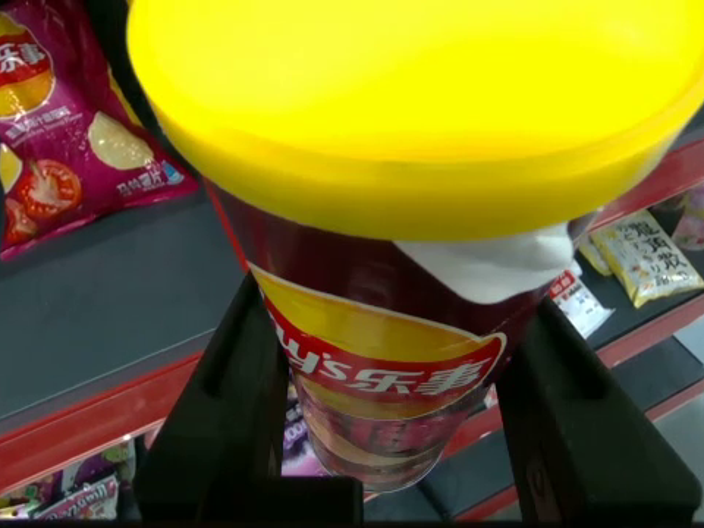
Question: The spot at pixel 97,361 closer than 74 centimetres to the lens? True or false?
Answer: true

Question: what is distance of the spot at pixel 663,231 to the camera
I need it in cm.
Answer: 84.6 centimetres

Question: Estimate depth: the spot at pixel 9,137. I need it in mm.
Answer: 357 millimetres

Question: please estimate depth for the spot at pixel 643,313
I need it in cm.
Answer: 76.2 centimetres

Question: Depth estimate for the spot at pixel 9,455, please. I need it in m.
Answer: 0.296 metres

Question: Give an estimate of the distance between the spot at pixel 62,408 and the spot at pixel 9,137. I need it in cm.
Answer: 21.1 centimetres

